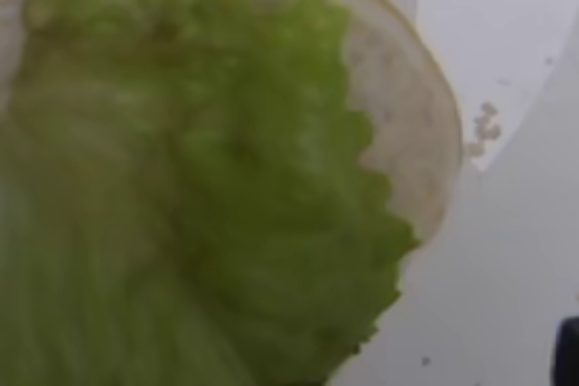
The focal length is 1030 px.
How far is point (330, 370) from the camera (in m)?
0.167
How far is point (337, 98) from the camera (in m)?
0.151
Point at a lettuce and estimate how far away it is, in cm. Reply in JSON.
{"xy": [144, 268], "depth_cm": 15.8}
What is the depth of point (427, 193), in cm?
16.6
